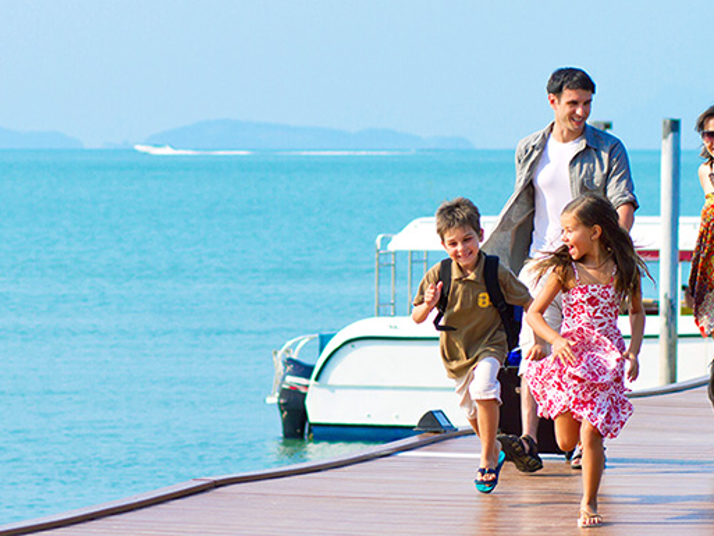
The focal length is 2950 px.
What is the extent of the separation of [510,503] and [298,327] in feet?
186

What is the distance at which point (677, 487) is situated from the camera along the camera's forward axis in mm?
12426

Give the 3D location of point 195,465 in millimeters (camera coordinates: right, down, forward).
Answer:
(-2040, 2497, 37266)

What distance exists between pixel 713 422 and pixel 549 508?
16.3 ft

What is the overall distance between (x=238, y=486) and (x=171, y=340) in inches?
2021

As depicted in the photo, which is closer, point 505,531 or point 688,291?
point 505,531

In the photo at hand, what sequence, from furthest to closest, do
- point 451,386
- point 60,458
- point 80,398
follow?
1. point 80,398
2. point 60,458
3. point 451,386

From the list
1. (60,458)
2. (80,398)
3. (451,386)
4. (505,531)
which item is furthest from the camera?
(80,398)

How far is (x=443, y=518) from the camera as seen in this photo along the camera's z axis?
36.6 feet

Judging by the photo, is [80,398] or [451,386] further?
[80,398]

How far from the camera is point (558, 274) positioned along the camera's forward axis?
435 inches

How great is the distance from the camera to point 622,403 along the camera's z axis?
10.8 metres

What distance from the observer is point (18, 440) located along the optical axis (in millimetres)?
40463

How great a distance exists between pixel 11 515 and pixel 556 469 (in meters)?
18.6

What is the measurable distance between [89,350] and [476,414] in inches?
1908

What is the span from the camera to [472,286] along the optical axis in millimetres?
11864

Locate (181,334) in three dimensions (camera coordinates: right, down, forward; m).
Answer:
(-3.90, 1.49, 65.60)

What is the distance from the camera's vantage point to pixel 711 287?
12.8 meters

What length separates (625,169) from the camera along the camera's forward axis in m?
12.8

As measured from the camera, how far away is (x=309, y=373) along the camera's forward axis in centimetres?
3559

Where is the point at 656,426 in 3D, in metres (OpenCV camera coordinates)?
(1.61, 0.86, 15.93)

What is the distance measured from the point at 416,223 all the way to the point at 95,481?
16.2 ft

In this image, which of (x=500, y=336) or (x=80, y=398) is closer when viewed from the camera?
(x=500, y=336)
